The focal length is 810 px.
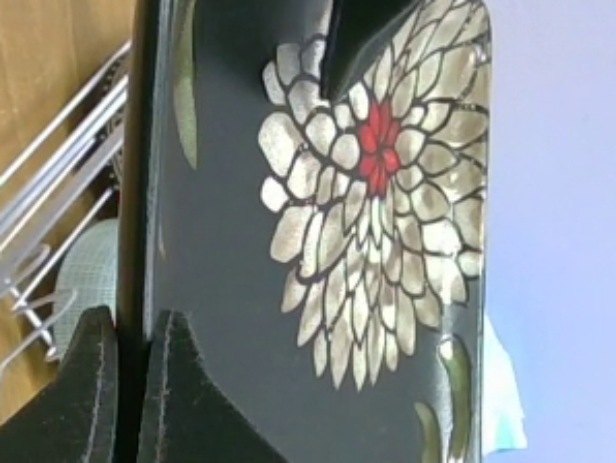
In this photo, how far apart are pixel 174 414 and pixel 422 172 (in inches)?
7.41

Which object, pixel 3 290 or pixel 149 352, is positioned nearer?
pixel 149 352

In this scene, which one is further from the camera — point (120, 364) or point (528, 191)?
point (528, 191)

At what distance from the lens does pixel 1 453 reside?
0.079 meters

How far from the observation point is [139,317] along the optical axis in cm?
12.7

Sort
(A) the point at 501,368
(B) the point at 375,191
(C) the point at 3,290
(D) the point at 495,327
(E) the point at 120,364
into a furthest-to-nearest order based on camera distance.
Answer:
(D) the point at 495,327 → (A) the point at 501,368 → (C) the point at 3,290 → (B) the point at 375,191 → (E) the point at 120,364

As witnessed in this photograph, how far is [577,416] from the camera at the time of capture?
73.0 cm

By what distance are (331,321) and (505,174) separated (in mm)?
529

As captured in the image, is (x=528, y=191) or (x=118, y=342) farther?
(x=528, y=191)

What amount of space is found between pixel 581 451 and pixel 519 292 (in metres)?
0.144

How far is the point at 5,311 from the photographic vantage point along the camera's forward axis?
0.405 meters

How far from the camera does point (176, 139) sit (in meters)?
0.149

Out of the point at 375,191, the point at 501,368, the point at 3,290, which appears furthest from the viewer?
the point at 501,368

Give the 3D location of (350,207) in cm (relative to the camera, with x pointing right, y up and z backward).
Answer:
(1.1, 0.7, -23.1)

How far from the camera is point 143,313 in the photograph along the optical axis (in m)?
0.128

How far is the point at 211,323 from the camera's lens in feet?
0.558

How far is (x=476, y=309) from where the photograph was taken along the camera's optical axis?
0.291m

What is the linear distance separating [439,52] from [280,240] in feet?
0.343

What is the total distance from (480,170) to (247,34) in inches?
5.48

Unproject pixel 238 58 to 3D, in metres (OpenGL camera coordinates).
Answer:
(-0.015, 0.036, -0.170)

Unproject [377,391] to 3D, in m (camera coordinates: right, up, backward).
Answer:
(0.020, -0.047, -0.246)

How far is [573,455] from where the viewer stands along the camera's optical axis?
0.737 m

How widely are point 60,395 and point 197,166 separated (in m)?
0.071
